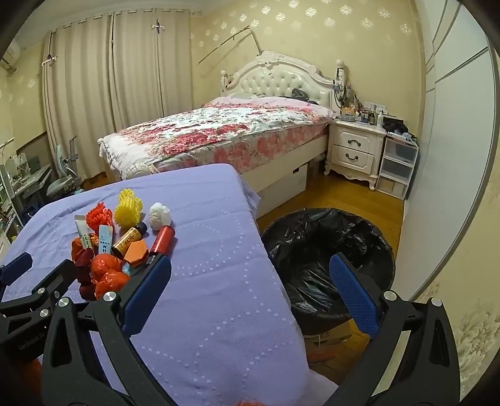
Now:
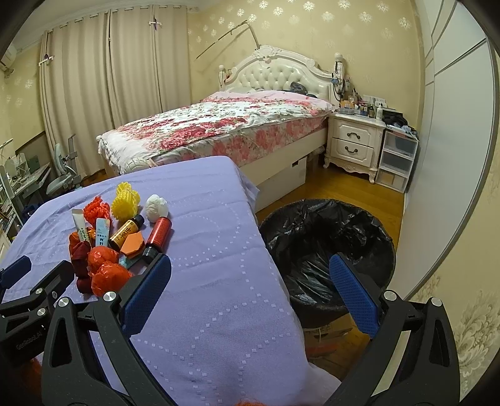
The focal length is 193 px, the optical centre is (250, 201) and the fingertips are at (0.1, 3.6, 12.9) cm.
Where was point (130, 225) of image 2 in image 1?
[133, 233]
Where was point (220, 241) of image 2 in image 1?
[223, 250]
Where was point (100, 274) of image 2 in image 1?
[104, 283]
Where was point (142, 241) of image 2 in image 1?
[146, 250]
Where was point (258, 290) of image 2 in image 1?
[261, 300]
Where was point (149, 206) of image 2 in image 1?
[152, 214]
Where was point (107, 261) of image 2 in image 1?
[111, 269]
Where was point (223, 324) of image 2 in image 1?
[227, 333]
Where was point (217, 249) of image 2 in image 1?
[220, 258]
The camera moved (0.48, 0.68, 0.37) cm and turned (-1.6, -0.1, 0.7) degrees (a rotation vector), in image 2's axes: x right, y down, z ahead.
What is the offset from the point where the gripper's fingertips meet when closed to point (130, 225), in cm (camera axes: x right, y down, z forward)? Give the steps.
In image 1: (133, 233)
Lens distortion: too large to triangulate
Estimated depth ≈ 25.0 cm
Right of the camera ≈ -18.2 cm
Down from the camera ≈ 3.7 cm
Offset = (right, down, depth) - fingertips = (-18.2, 3.7, 25.0) - (0.1, 3.6, 12.9) = (-18.3, 0.1, 12.1) cm
Is that point where the fingertips would close? no
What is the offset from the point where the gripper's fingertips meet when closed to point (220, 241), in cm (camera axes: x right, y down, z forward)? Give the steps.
In image 1: (223, 250)
Lens distortion: small
Without the rotation = (223, 250) rotated by (1.6, 0.1, -0.7) degrees = (224, 245)
Disparity in x = 224 - 220 = 4 px, too small to triangulate
Estimated depth ≈ 24.1 cm
Right of the camera = (x - centre x) · depth / focal length = (220 - 250) · 24.1 / 193 = -3.7 cm
Down from the camera = (y - centre y) · depth / focal length = (241 - 201) · 24.1 / 193 = 5.0 cm
Offset = (right, down, depth) - fingertips = (-3.7, 5.0, 24.1) - (0.1, 3.6, 12.9) = (-3.8, 1.4, 11.2) cm
Is that point where the fingertips would close? no
